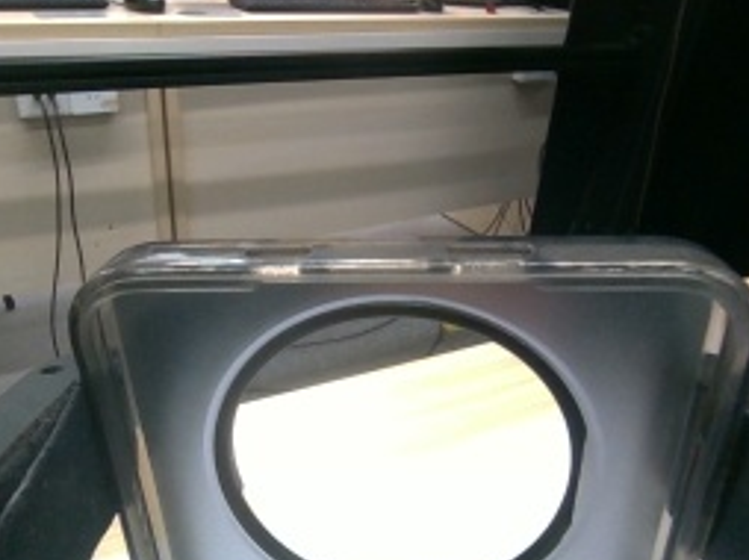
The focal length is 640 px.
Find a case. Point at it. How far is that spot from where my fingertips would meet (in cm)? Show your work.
Where the fingertips would meet: at (379, 381), depth ~ 11.4 cm
Case: at (626, 316), depth ~ 7.1 cm
Forward = object depth - fingertip depth = 7.1 - 11.4 = -4.3 cm
Right of the fingertips ~ 2.4 cm
Down from the fingertips ~ -1.0 cm
Distance = sqrt(forward**2 + right**2 + down**2) = sqrt((-4.3)**2 + 2.4**2 + (-1.0)**2) = 5.0 cm
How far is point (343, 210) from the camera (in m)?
1.649
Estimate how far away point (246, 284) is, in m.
0.073
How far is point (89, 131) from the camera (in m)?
1.217
